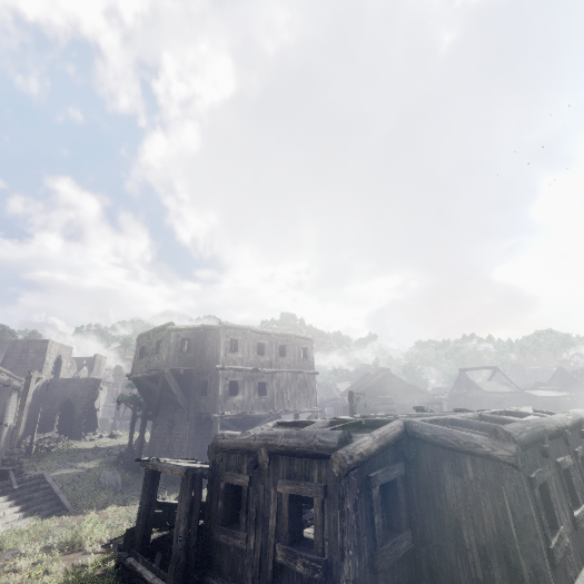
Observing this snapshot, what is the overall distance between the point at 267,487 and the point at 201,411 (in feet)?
53.1

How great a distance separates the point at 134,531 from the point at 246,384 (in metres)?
13.4

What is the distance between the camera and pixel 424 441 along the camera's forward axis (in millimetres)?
8002

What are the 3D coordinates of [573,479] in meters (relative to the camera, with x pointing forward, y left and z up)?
(8.82, -7.22, -4.84)

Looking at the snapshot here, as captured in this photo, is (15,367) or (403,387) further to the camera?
(15,367)

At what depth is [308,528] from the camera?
443 inches

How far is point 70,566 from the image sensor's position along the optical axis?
1118cm

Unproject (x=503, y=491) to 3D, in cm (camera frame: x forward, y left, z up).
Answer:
(664, -403, -380)

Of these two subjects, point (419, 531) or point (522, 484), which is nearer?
point (522, 484)

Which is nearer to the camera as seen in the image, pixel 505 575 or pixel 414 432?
pixel 505 575

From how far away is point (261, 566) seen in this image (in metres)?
7.65

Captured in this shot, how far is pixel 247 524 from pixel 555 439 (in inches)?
316

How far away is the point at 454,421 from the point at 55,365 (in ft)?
176

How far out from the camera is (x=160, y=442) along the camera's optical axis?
2536cm

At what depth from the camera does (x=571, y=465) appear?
918cm

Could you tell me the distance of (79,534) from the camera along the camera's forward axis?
42.9 ft

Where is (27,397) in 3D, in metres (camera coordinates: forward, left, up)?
(18.50, 12.77, -5.17)

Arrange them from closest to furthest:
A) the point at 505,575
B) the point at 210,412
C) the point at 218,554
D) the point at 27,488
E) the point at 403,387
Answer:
1. the point at 505,575
2. the point at 218,554
3. the point at 27,488
4. the point at 210,412
5. the point at 403,387

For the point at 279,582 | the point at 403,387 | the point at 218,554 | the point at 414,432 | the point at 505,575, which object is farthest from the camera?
the point at 403,387

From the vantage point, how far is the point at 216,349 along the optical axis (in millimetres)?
23594

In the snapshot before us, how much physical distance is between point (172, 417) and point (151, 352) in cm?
462

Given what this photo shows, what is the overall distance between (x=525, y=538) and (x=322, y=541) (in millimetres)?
3615

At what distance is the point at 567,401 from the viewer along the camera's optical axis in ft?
127
